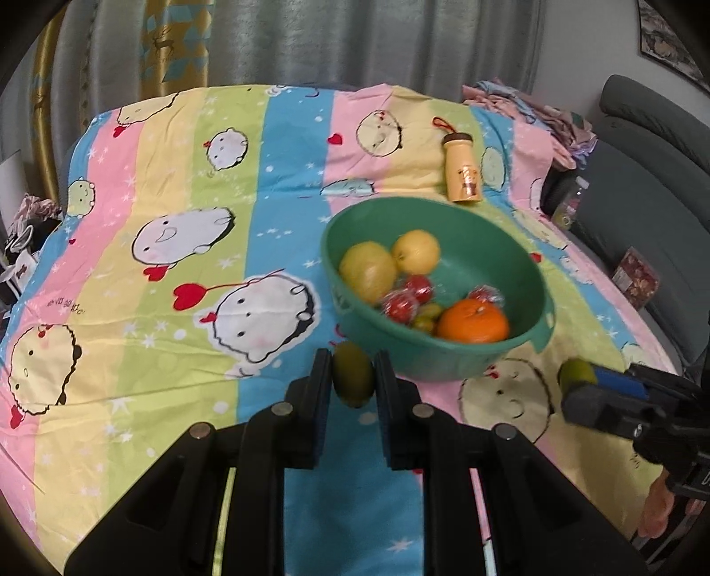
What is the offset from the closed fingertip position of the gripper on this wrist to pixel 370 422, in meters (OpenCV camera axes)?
(0.011, 0.062, 0.051)

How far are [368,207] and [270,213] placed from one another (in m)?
0.18

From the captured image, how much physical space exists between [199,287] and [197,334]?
6.6 cm

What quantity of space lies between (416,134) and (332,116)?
16.7cm

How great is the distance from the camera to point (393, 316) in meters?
0.23

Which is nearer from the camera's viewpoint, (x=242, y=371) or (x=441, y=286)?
(x=242, y=371)

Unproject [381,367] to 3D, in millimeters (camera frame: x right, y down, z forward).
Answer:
(10, 31, 105)

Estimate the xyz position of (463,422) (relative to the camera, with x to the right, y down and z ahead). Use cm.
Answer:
(8.4, 10.3, 18.2)

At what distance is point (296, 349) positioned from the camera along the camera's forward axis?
22.1 cm

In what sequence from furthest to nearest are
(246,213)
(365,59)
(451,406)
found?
(365,59)
(246,213)
(451,406)

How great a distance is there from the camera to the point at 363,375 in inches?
4.23

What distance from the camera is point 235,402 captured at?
7.04 inches

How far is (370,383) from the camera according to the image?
10.7 cm

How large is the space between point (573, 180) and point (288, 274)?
75.8 cm

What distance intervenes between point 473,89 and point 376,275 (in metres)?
0.75

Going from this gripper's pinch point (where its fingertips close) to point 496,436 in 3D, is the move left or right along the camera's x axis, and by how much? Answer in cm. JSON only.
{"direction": "right", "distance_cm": 4.1}

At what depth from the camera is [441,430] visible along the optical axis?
0.07 meters

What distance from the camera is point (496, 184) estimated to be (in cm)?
55.8

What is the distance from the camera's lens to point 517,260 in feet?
0.81

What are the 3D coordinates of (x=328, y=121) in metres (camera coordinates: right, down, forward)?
(-0.051, -0.304, 0.422)

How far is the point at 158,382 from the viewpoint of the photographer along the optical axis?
0.17 meters

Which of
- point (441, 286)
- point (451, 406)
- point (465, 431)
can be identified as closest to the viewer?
point (465, 431)

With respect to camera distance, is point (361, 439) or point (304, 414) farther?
point (361, 439)

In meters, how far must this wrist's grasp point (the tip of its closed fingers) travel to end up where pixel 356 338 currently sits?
0.08

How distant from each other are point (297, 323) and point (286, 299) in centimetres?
3.3

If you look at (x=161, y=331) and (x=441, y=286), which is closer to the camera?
(x=161, y=331)

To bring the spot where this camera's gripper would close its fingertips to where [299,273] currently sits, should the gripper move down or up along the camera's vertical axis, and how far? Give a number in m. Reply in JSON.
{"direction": "up", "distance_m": 0.053}
